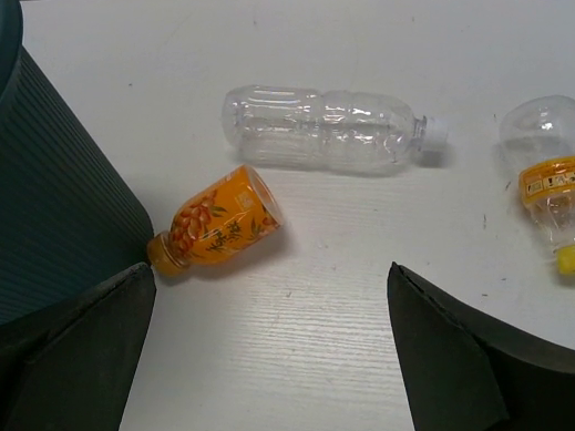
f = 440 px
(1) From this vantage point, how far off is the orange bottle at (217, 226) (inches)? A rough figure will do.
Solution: 14 inches.
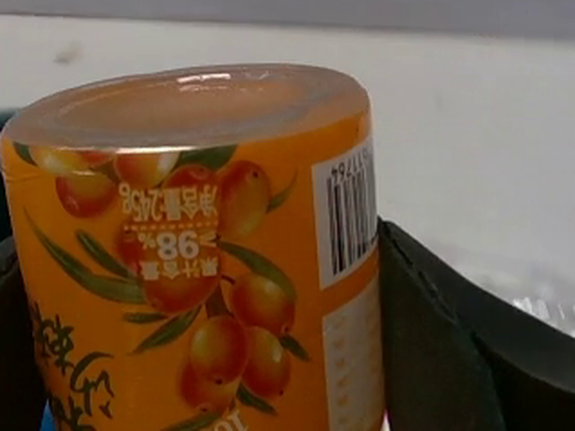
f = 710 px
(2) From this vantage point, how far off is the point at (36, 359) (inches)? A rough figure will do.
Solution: 5 inches.
